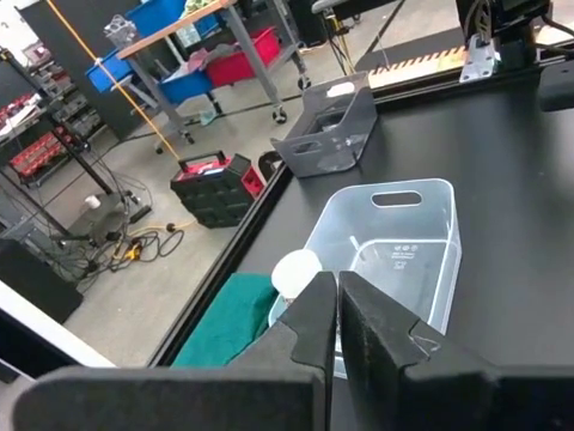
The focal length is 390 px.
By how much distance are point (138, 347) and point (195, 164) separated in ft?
3.520

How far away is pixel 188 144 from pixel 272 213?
142.12 inches

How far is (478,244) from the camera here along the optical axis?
0.408m

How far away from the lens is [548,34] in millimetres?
629

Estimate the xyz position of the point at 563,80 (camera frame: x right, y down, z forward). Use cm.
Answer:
(27.3, -13.3, 37.0)

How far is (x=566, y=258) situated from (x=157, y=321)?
203.7 centimetres

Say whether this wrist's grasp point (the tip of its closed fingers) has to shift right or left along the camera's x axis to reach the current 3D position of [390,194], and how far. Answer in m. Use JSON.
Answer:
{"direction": "right", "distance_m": 0.101}

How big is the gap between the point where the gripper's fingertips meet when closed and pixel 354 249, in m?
0.373

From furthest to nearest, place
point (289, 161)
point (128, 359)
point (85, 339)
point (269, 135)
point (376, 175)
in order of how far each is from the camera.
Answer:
point (269, 135) → point (85, 339) → point (128, 359) → point (289, 161) → point (376, 175)

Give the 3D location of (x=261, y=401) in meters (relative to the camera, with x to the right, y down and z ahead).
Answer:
(-0.002, 0.017, 0.035)

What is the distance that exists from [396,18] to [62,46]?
363.0 centimetres

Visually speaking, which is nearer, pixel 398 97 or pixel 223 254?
pixel 223 254

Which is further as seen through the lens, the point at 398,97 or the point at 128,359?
the point at 128,359

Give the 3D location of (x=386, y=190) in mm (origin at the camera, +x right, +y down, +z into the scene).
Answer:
(111, -27, 425)

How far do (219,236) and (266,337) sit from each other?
2387 millimetres

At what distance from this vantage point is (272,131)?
130.16 inches

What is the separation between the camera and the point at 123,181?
13.195 feet

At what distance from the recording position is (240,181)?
212.1 centimetres

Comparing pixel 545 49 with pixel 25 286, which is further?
pixel 25 286

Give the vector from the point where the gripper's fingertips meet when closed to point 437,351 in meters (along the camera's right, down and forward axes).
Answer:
(0.010, 0.002, -0.048)

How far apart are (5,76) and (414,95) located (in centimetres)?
312.4

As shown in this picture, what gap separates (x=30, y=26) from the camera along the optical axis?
4309 mm

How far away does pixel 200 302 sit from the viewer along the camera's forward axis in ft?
1.752

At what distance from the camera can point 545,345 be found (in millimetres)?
305

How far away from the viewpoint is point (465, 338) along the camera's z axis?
0.340 metres

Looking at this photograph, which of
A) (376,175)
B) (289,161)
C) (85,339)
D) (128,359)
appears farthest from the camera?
(85,339)

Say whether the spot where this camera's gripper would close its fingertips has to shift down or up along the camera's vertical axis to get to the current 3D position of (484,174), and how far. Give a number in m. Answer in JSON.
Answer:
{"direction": "up", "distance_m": 0.073}
